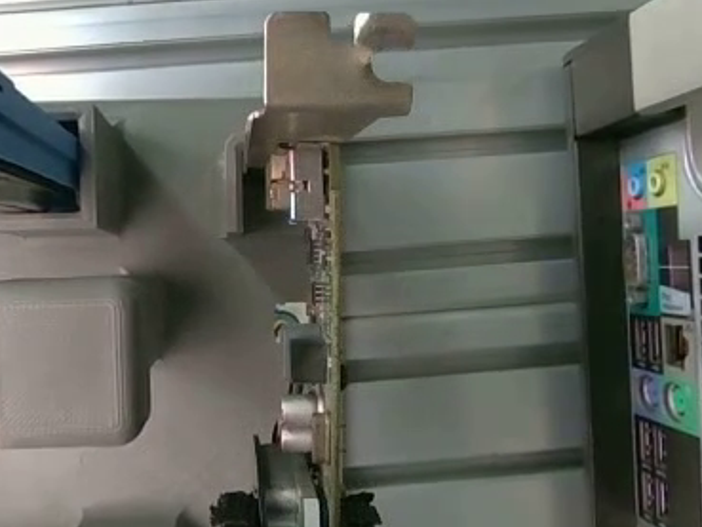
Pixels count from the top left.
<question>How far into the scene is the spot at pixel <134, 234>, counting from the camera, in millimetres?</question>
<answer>Maybe 261 mm.</answer>
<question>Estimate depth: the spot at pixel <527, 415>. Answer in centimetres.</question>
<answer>Depth: 28.5 cm.</answer>
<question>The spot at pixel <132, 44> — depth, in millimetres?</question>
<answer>Roughly 265 mm.</answer>
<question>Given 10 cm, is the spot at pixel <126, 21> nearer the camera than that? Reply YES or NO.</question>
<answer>NO</answer>
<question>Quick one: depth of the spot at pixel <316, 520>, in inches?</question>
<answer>5.4 in or so.</answer>
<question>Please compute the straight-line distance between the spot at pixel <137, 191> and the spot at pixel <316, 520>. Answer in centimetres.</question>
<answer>About 15.9 cm, straight-line.</answer>
